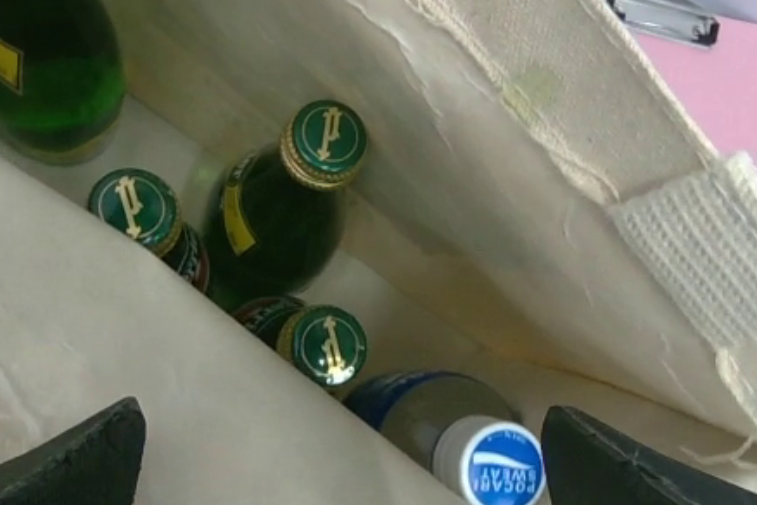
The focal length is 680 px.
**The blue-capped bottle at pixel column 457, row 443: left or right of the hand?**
right

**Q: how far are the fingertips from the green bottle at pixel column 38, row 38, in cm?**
~21.5 cm

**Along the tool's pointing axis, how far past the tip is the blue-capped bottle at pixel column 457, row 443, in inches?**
~0.9 in

